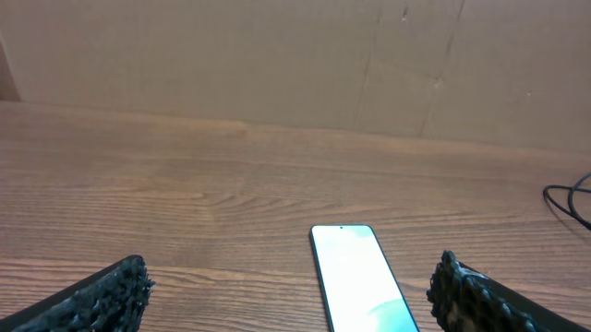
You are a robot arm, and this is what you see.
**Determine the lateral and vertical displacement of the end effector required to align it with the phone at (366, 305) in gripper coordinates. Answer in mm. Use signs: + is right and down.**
64, 159

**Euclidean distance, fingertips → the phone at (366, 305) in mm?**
208

